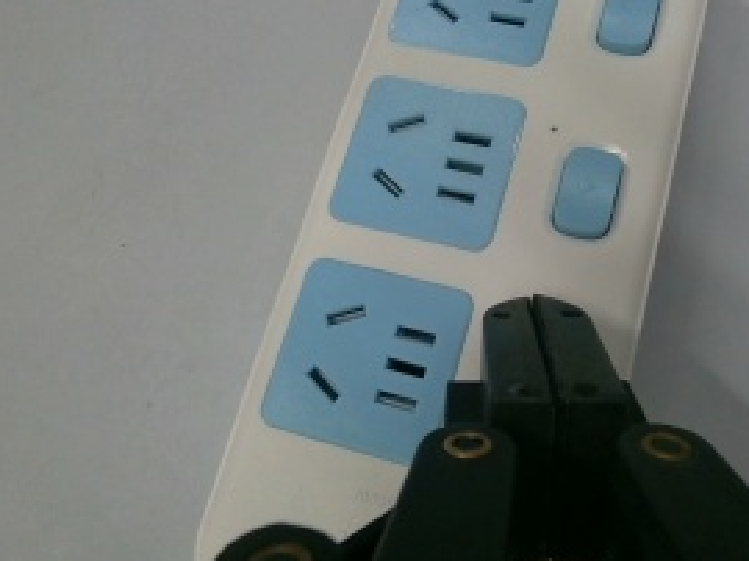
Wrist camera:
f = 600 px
The blue switch located at (592, 170) — depth? Answer in cm. No need to be exact. Number only.
Answer: 12
What's the blue switch located at (592, 170)'s width? Answer in cm. No need to be exact. Number only.
Answer: 1
Actual length of the blue switch located at (592, 170), please. Answer in cm. No need to be exact. Number only.
Answer: 2
